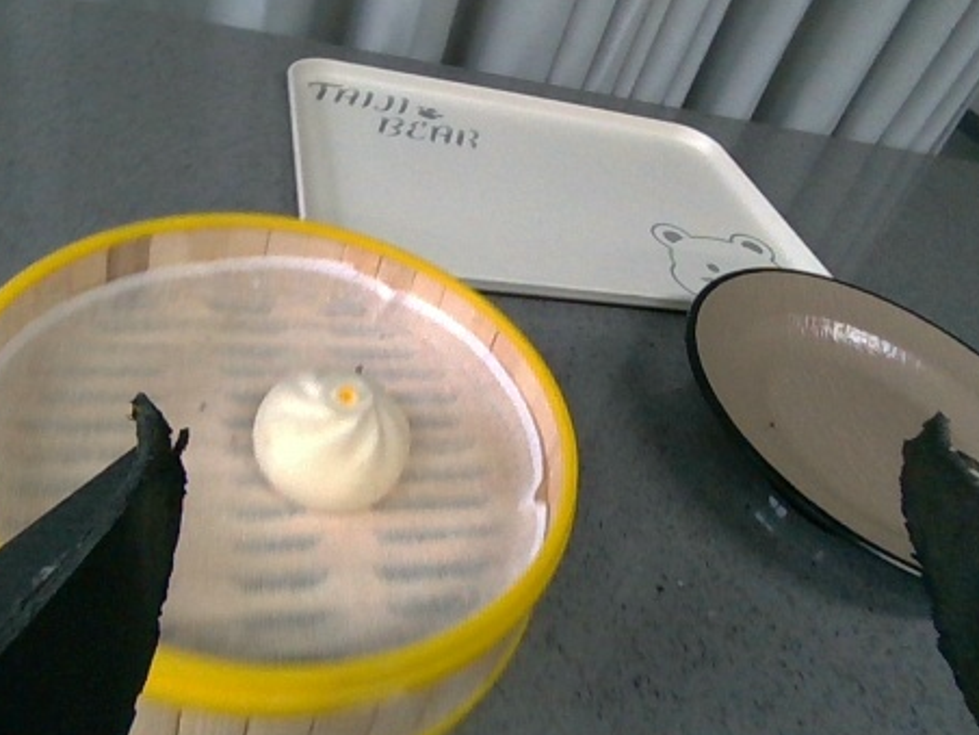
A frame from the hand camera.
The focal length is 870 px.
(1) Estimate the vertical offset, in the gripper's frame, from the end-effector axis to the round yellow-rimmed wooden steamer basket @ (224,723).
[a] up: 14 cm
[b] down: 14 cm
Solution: b
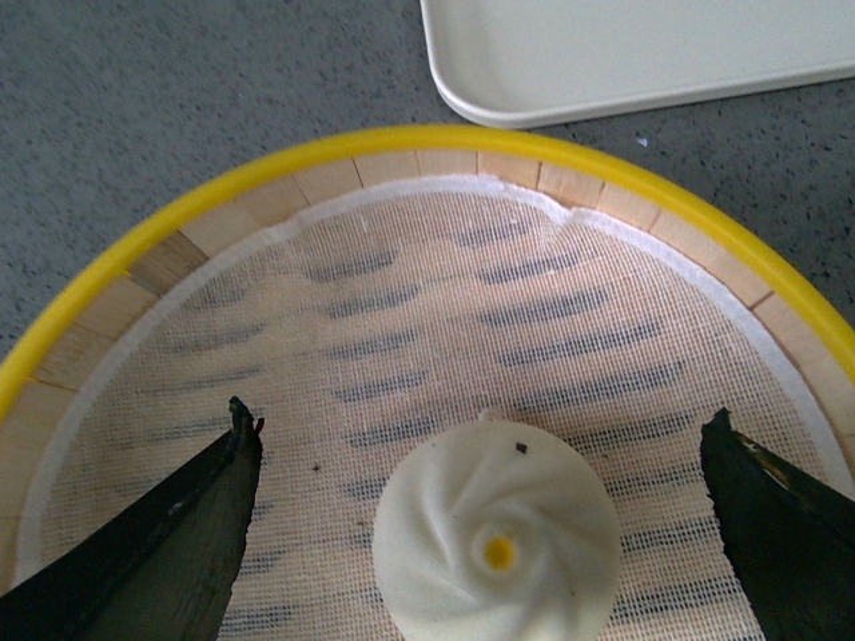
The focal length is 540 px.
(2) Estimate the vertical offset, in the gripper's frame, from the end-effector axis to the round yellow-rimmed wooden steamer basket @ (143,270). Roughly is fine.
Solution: Up: 1 cm.
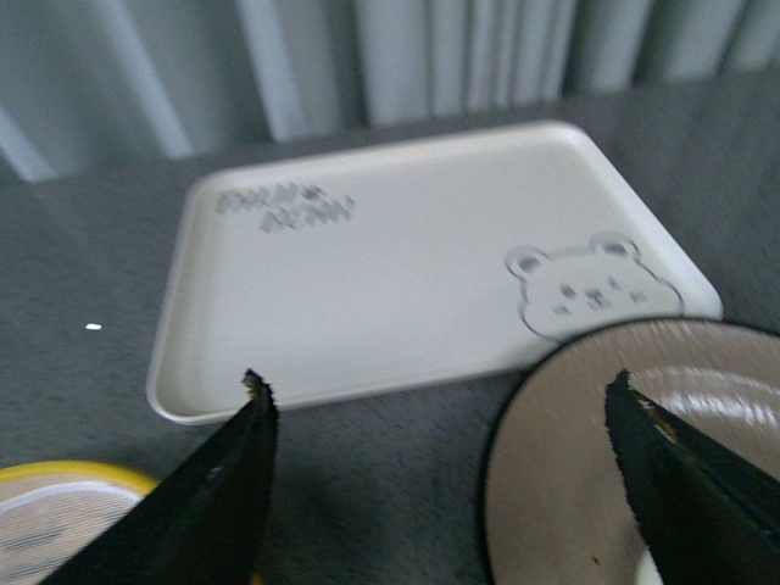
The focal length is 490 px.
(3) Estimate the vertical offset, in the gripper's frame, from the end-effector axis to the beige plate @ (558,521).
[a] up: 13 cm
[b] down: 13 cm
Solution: b
